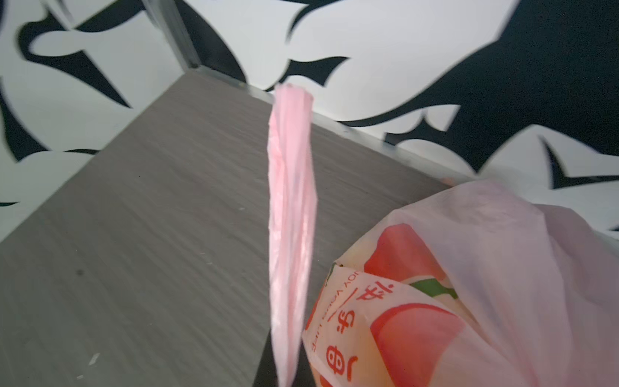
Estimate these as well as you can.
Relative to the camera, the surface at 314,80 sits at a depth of 14.3 inches.
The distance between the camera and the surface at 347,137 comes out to 14.2 inches.
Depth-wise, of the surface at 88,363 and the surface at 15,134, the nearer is the surface at 88,363.
